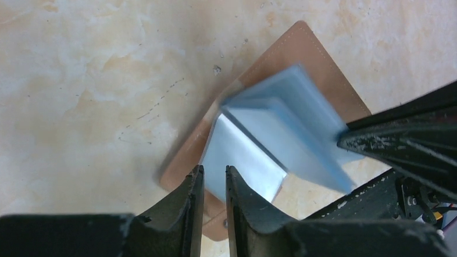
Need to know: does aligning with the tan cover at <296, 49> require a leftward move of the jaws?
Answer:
no
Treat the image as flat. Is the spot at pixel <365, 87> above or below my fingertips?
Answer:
above
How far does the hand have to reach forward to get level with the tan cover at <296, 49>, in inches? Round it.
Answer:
3 in
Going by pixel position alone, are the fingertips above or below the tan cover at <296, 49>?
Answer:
below
